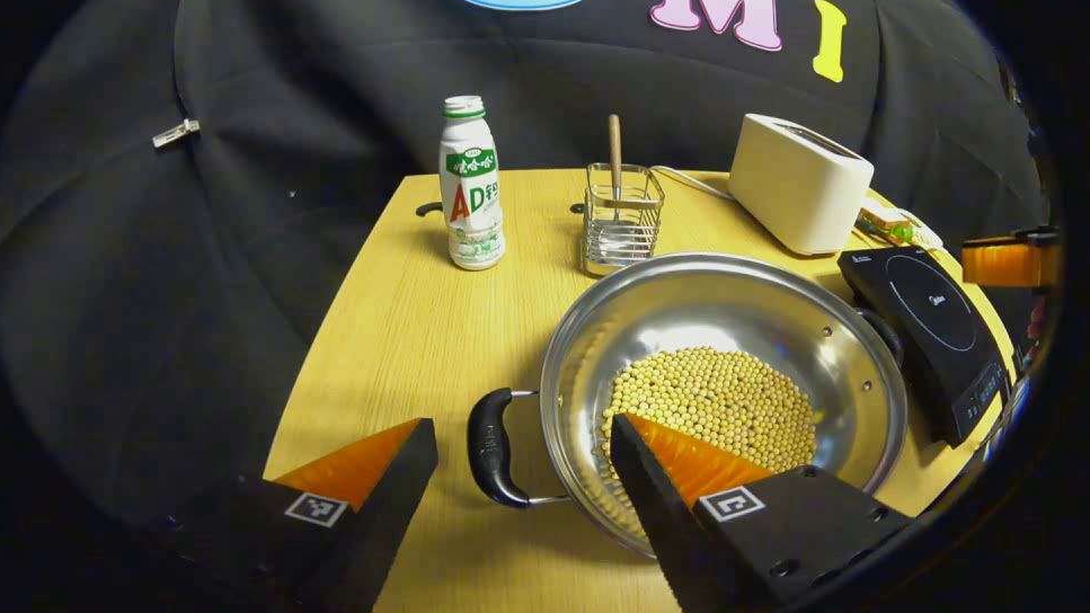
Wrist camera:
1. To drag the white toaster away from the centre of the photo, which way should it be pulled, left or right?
right
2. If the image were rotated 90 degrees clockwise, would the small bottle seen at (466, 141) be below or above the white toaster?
above
